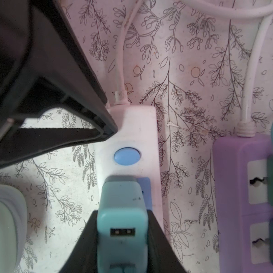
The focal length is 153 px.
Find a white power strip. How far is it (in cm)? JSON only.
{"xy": [131, 127], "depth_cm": 11.5}
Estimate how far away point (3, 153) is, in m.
0.066
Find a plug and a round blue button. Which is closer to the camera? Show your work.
Plug: pixel (122, 222), depth: about 7.5 cm
Round blue button: pixel (127, 156), depth: about 11.4 cm
Comparison: 7.5 < 11.4
Answer: plug
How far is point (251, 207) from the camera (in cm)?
12.4
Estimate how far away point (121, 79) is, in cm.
13.5
